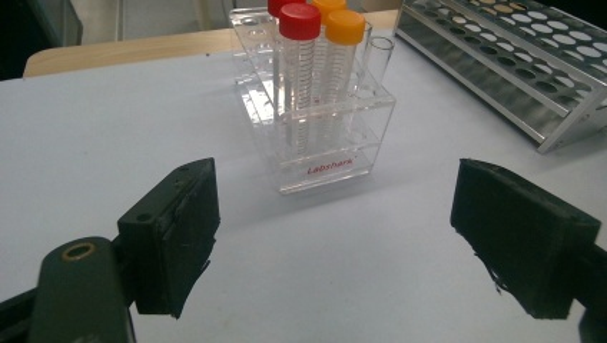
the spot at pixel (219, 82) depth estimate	32.7 centimetres.
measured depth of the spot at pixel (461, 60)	34.4 centimetres.
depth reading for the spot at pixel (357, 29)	16.2 centimetres.
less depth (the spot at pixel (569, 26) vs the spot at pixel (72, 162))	The spot at pixel (72, 162).
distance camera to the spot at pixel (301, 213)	22.6 centimetres.
